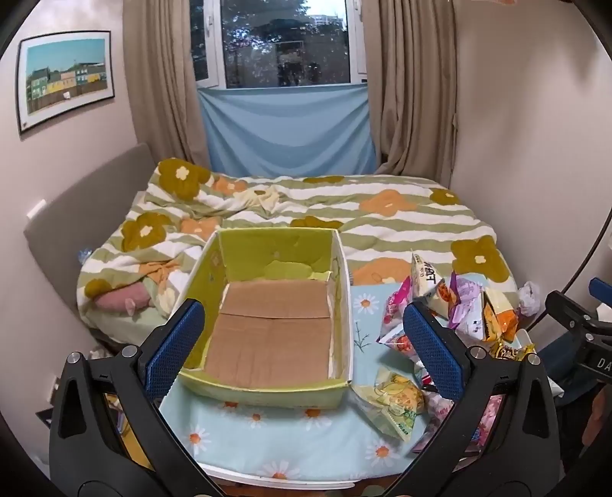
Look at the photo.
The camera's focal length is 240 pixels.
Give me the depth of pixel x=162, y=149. 1.35 m or so.
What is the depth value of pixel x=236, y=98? Looks like 1.37 m.
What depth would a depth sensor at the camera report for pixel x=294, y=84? The camera is 1.35 m from pixel x=294, y=84.
